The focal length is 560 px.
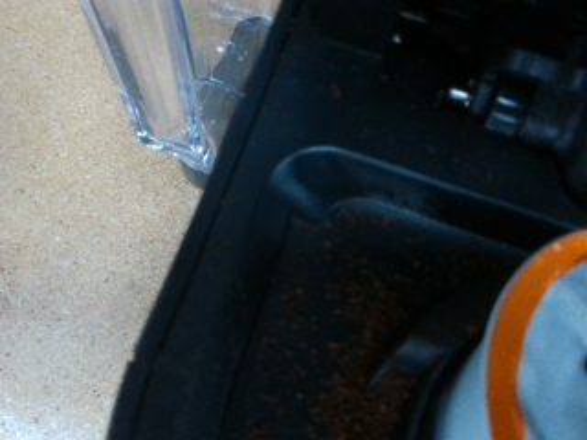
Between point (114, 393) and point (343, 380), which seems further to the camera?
point (114, 393)

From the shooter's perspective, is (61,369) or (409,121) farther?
(61,369)

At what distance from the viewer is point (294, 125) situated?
8.2cm

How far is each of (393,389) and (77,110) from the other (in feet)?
1.15

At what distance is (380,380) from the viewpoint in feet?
0.26

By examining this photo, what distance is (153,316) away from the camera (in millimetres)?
71

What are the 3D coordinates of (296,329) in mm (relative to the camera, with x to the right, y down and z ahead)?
(-1, 16, 81)

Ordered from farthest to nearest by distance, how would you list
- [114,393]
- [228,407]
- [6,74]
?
[6,74], [114,393], [228,407]

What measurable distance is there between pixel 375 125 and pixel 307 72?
1.3 cm

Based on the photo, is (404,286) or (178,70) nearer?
(404,286)

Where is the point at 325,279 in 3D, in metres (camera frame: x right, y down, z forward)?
(0.003, 0.009, 0.084)

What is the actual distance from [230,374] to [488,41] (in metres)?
0.06

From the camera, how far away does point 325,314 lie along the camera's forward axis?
0.269 ft

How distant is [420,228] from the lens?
88 millimetres

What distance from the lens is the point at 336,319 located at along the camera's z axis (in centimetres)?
8.2

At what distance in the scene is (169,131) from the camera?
0.20 meters

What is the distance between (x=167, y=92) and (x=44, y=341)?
0.719ft

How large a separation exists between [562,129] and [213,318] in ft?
0.19

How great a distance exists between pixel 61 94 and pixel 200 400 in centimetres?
35.6

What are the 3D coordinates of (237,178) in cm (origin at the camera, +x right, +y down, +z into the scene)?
(-0.9, -0.6, 7.9)

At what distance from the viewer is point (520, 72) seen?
0.255ft

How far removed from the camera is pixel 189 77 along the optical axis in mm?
161

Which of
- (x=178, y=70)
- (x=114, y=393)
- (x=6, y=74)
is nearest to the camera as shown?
(x=178, y=70)
